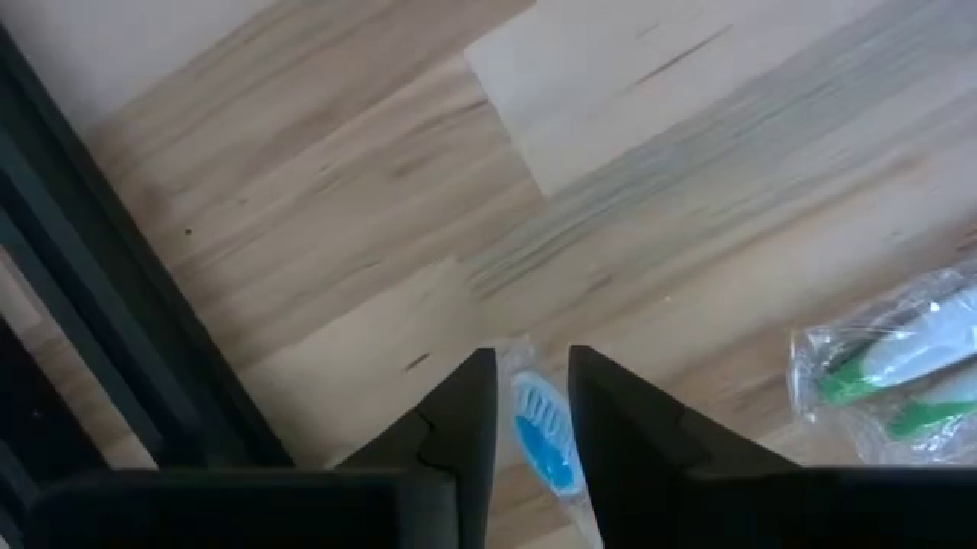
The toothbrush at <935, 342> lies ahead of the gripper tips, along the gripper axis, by 1.3 cm.
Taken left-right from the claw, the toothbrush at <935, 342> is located 10.0 cm right.
